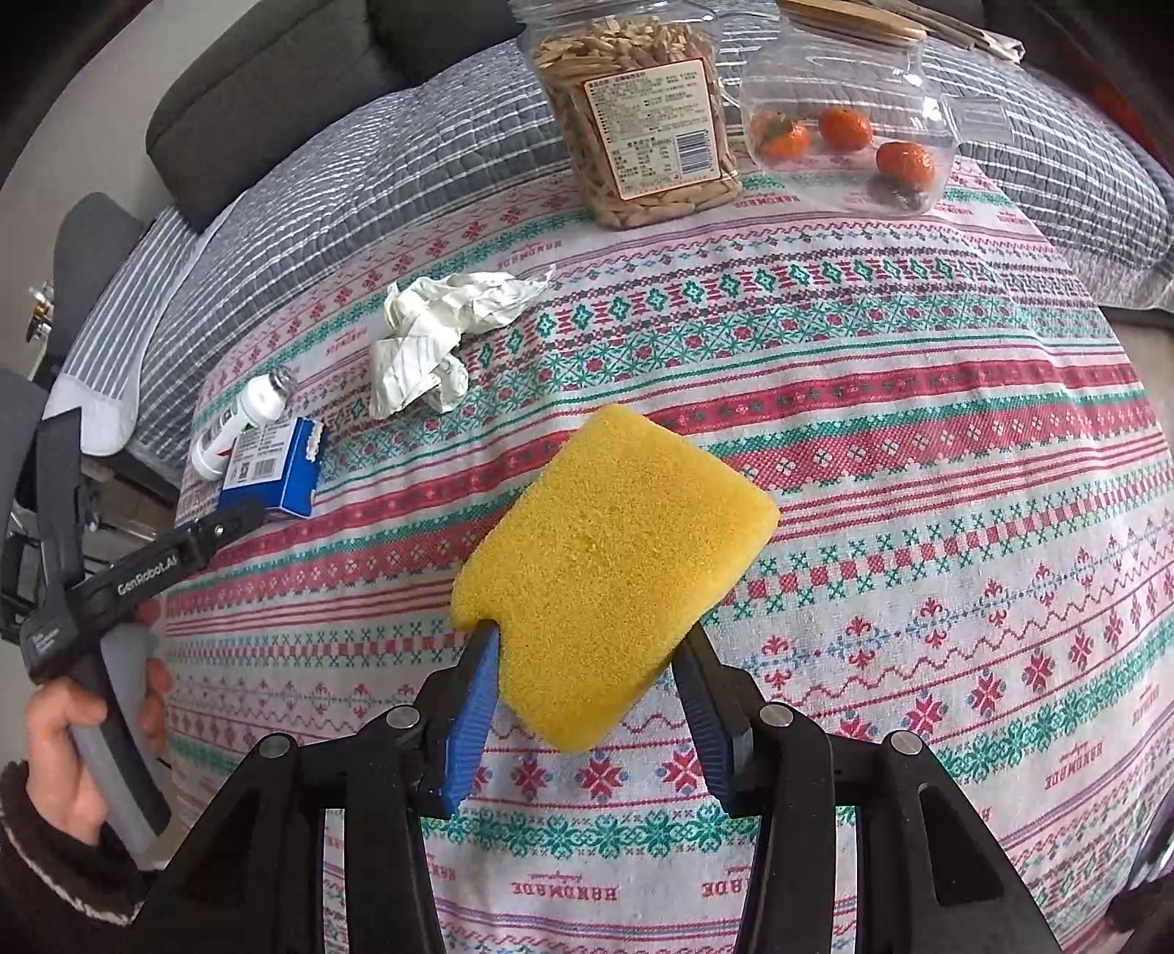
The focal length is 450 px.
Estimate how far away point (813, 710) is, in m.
0.126
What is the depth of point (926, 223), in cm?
16.7
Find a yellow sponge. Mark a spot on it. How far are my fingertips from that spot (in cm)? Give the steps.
Where the fingertips would meet: pixel (593, 640), depth ≈ 12.9 cm
Yellow sponge: pixel (610, 580), depth ≈ 10.7 cm
Ahead = object depth - fingertip depth = 10.7 - 12.9 = -2.2 cm
Right of the fingertips ≈ 0.4 cm
Down from the fingertips ≈ -2.1 cm
Straight-line distance = √(ahead² + right² + down²) = √((-2.2)² + 0.4² + (-2.1)²) = 3.1 cm
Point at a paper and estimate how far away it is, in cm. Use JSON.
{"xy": [441, 338], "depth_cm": 17.4}
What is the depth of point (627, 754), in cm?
13.8
